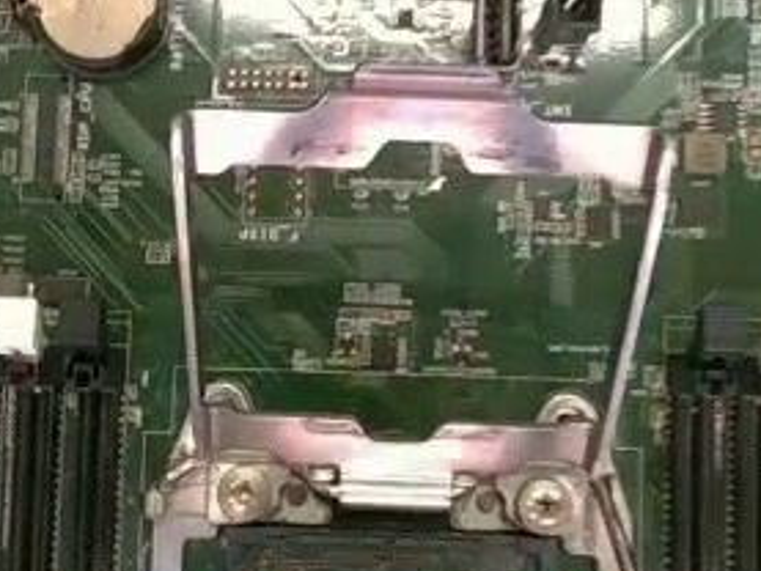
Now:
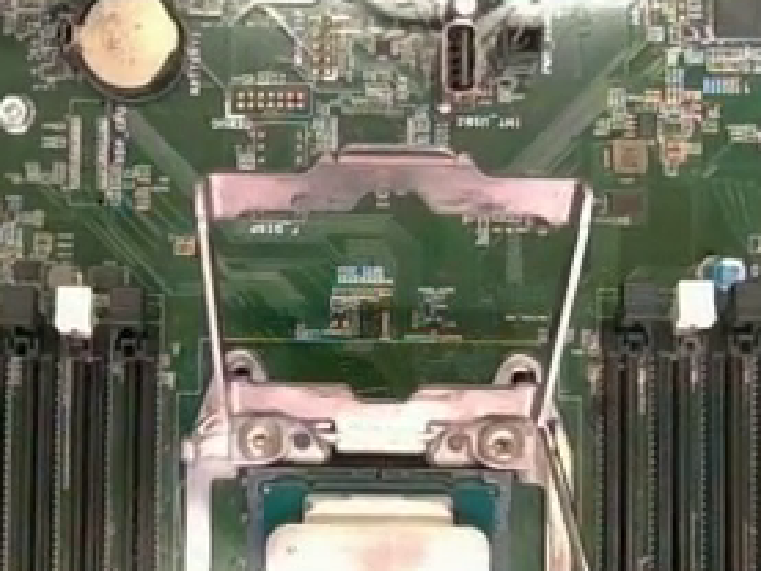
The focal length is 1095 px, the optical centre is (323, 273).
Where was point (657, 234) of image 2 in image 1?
[738, 250]
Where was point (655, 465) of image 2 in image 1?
[734, 535]
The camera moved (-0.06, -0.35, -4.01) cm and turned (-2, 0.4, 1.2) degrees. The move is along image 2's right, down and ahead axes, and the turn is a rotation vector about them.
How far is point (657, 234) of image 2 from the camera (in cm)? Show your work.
Same point in image 1: (738, 250)
Lens distortion: small
Without the rotation = (738, 250) rotated by (2, -0.4, -1.2) degrees = (729, 203)
Parallax in x = 729 - 657 = 72 px
Pixels from centre = 729 - 323 = 406 px
Depth = (focal length * move right - pixels from centre * move ahead) / parallax = (1095 * (-0.06) - 406 * (-4.01)) / 72 = (-65.7 - (-1628.06)) / 72 = 1562.36 / 72 = 21.7 cm
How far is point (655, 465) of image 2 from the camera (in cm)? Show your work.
Same point in image 1: (734, 535)
Lens distortion: small
Without the rotation = (734, 535) rotated by (2, -0.4, -1.2) degrees = (727, 486)
Parallax in x = 727 - 655 = 72 px
Pixels from centre = 727 - 323 = 404 px
Depth = (focal length * move right - pixels from centre * move ahead) / parallax = (1095 * (-0.06) - 404 * (-4.01)) / 72 = (-65.7 - (-1620.04)) / 72 = 1554.34 / 72 = 21.6 cm
